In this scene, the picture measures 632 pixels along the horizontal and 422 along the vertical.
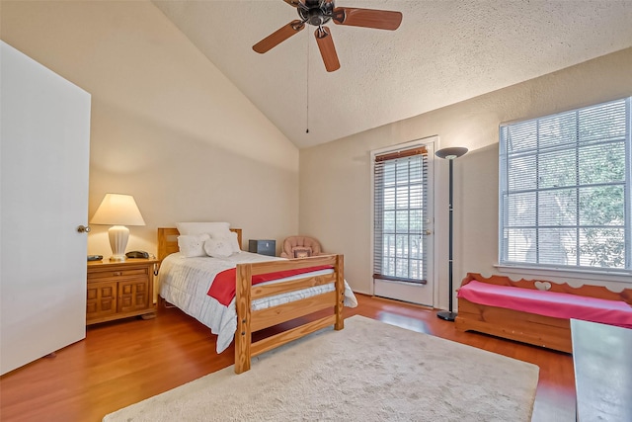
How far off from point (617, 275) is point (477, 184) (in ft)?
4.71

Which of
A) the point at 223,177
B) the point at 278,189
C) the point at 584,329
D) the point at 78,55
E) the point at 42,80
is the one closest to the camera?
the point at 584,329

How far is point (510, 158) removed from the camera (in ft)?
10.3

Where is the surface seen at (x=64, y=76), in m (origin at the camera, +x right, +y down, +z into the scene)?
(-2.69, -1.44, 2.97)

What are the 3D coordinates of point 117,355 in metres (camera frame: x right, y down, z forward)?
(-1.59, 1.15, 2.21)

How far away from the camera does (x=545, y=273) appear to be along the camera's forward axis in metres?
2.86

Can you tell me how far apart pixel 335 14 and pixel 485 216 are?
8.77 feet

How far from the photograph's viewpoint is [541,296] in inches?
100

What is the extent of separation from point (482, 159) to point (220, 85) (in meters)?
3.84

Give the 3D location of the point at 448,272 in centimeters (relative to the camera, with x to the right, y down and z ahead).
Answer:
(165, 76, 345)

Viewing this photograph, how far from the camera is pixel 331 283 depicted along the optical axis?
9.06ft

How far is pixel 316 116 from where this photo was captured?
14.6 feet

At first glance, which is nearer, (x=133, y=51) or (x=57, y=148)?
(x=57, y=148)

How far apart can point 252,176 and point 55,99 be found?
268cm

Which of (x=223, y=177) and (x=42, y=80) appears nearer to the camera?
(x=42, y=80)

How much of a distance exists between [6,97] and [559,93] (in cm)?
472

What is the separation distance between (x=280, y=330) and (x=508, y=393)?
6.06ft

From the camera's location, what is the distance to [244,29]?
11.4 feet

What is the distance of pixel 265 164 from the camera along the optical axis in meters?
4.90

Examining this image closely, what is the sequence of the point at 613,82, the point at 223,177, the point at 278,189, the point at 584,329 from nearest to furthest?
1. the point at 584,329
2. the point at 613,82
3. the point at 223,177
4. the point at 278,189

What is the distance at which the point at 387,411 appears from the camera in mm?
1546

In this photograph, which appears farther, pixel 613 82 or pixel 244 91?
pixel 244 91

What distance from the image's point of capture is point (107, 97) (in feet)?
10.7
